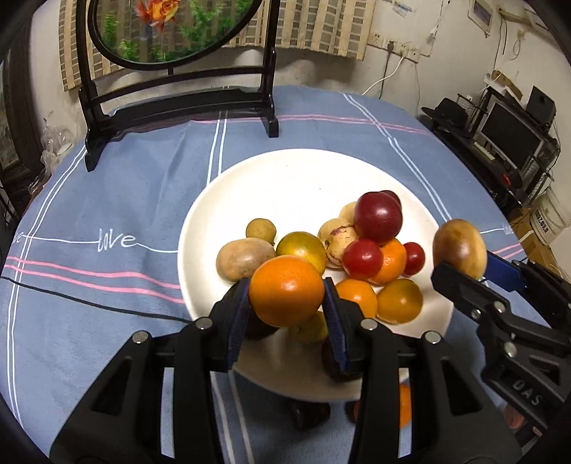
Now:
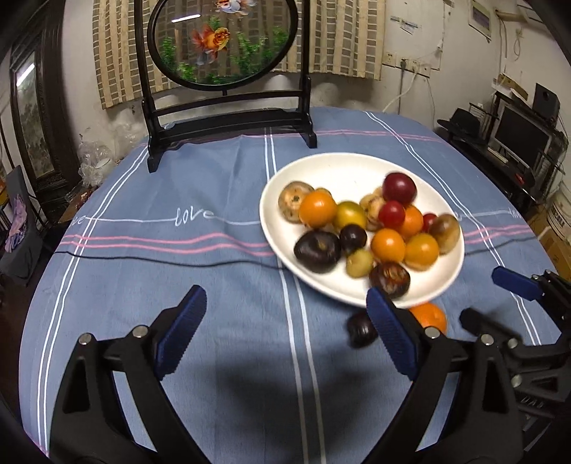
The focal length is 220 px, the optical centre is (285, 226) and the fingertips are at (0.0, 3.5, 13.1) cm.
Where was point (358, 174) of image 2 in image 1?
[325, 177]
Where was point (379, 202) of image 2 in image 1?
[346, 236]
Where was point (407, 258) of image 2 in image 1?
[380, 313]
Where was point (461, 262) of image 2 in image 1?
[450, 319]
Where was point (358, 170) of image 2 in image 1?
[324, 172]
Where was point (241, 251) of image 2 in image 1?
[159, 298]
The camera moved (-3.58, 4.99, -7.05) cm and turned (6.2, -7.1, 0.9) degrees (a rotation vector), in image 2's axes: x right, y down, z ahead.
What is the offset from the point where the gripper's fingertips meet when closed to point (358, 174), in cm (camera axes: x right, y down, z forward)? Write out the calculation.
In image 1: (325, 177)
Lens distortion: too large to triangulate
Estimated depth ≈ 32.6 cm
Right of the camera ≈ 11.6 cm
Down from the camera ≈ -8.3 cm
From the fingertips = (right, down, depth) - fingertips = (11.6, -8.3, 32.6) - (0.0, 3.5, 13.1) = (11.6, -11.8, 19.5) cm
Is that point where the fingertips would close? no
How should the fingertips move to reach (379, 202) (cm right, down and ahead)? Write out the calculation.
In image 1: (346, 236)
Lens distortion: small
Without the rotation = (346, 236) rotated by (-6.2, 7.1, -0.9) degrees = (378, 260)
Parallax in y = 260 - 202 = 58 px
Pixels from centre = 260 - 226 = 34 px
Depth = (focal length · move down - pixels from centre · move ahead) / parallax = (220 · 4.99 - 34 · (-7.05)) / 58 = (1097.8 - (-239.7)) / 58 = 1337.5 / 58 = 23.1 cm
Right of the camera ≈ 10.6 cm
Down from the camera ≈ -2.6 cm
From the fingertips = (right, down, depth) - fingertips = (10.6, -2.6, 23.1) - (0.0, 3.5, 13.1) = (10.6, -6.1, 10.0) cm
Is that point where the fingertips would close? no
